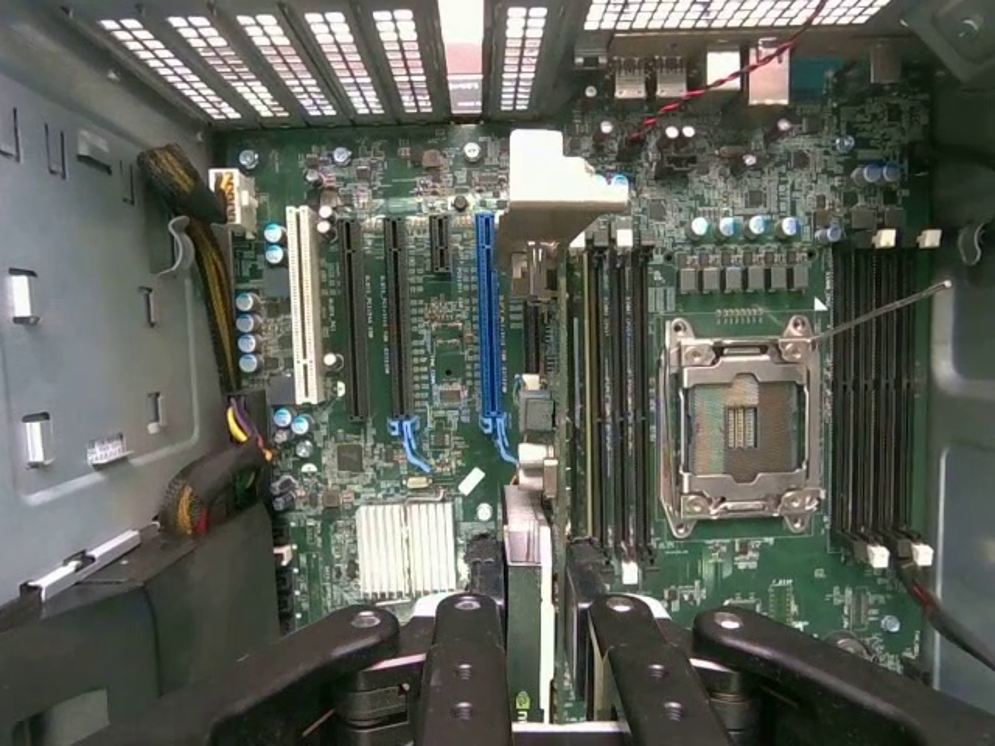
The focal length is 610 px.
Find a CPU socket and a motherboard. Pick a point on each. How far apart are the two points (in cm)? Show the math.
CPU socket: at (740, 400), depth ≈ 28.3 cm
Motherboard: at (633, 392), depth ≈ 28.2 cm
Gap across the image ≈ 5.0 cm
Depth gap = 28.3 − 28.2 = 0.1 cm
Distance = √(gap across the image² + depth gap²) = √(5.0² + 0.1²) = 5.0 cm
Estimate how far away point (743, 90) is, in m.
0.250
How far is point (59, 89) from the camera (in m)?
0.177
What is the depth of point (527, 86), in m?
0.239
